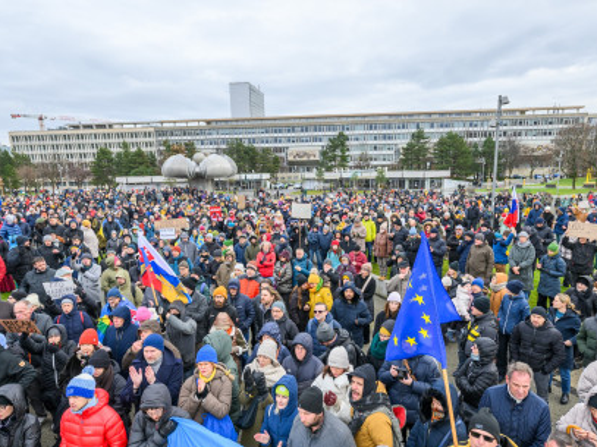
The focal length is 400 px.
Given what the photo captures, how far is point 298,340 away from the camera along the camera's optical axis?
4980 millimetres

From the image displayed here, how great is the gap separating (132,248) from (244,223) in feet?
24.3

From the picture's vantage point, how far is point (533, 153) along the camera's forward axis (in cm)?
7542

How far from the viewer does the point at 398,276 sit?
812cm

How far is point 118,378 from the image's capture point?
5.08 m

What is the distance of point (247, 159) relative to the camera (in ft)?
237

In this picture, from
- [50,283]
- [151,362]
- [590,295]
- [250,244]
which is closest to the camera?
[151,362]

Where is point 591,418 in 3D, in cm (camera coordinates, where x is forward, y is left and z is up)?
(327, -259, -172)

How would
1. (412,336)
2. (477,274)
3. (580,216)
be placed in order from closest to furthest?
(412,336)
(477,274)
(580,216)

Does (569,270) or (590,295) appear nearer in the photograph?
(590,295)

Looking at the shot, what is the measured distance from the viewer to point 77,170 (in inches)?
3264

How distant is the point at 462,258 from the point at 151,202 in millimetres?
27804

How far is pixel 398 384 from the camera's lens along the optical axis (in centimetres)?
439

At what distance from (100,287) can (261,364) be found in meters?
5.22

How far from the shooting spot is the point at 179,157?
152 feet

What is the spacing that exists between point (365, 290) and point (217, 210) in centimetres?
1435

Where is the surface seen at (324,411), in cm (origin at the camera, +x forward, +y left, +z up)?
(361, -26, -174)

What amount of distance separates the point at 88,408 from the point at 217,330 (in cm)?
191

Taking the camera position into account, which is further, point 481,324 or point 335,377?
point 481,324

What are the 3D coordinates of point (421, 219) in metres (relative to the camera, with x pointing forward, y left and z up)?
(15.53, -4.93, 0.15)

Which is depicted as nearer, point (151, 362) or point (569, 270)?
point (151, 362)

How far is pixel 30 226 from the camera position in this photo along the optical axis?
58.8 ft

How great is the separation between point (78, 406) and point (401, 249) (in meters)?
9.20
